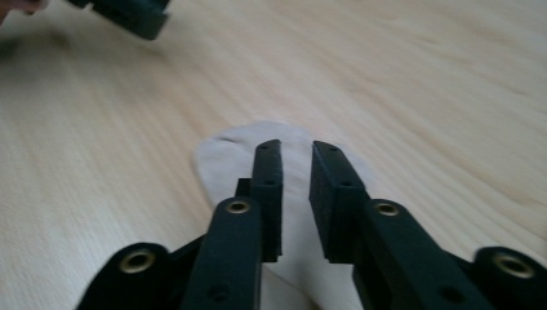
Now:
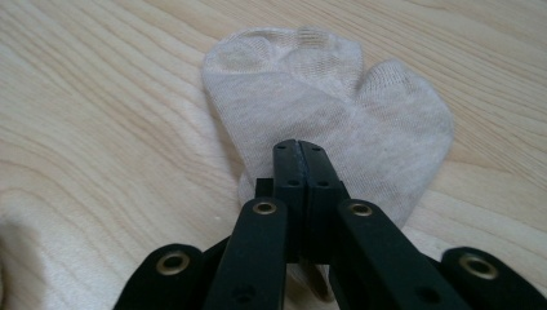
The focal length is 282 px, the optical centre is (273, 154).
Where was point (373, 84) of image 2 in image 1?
out of view
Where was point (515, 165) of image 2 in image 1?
out of view
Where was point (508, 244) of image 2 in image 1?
out of view
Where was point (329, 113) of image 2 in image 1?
out of view
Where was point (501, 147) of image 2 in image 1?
out of view
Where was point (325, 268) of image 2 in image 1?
on the gripper
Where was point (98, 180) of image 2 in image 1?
hidden
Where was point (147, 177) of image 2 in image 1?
hidden
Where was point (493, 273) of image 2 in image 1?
on the gripper
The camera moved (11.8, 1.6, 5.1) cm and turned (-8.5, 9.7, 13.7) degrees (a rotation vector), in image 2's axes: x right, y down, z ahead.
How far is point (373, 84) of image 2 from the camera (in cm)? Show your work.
Match in image 1: out of view, so can't triangulate
Depth ≈ 12.5 cm
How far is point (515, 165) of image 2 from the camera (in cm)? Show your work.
Match in image 1: out of view, so can't triangulate
Depth ≈ 12.9 cm
